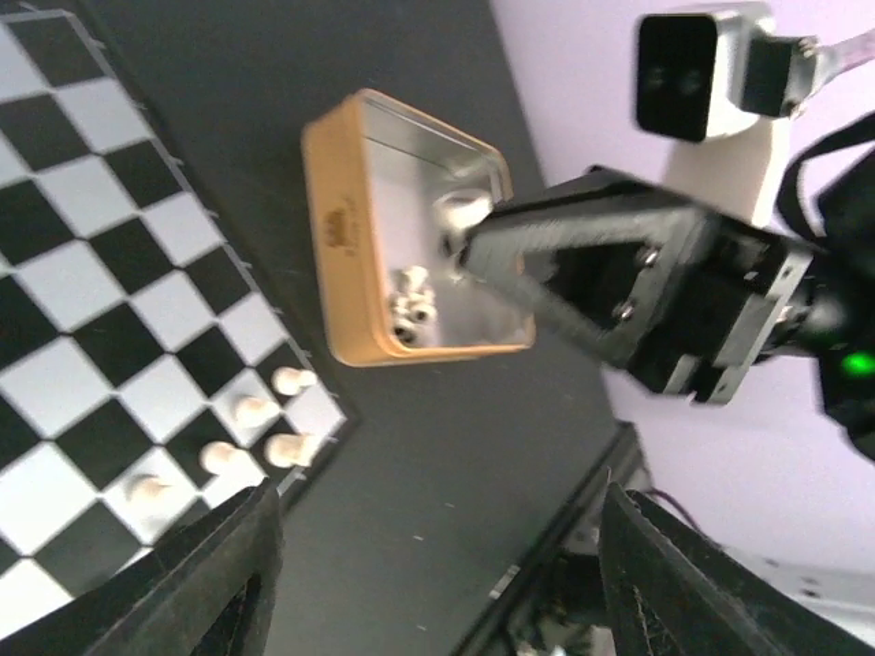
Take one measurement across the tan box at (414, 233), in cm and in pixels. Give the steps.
True span ≈ 18.6 cm
Edges: (394, 100), (434, 360)
Apparent span = √((434 − 394)² + (360 − 100)²) = 263 px
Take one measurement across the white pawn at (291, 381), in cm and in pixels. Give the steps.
True span ≈ 2.4 cm
Edges: (272, 379), (314, 385)
Apparent span = √((314 − 272)² + (385 − 379)²) = 42 px
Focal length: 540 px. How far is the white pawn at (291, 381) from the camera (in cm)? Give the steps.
Distance = focal length × true span / apparent span = 540 × 2.4 / 42 = 30.9 cm
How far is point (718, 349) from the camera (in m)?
0.178
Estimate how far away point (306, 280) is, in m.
0.359
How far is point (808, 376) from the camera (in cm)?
63.5
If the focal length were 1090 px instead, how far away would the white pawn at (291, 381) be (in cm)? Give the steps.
Distance = focal length × true span / apparent span = 1090 × 2.4 / 42 = 62.3 cm
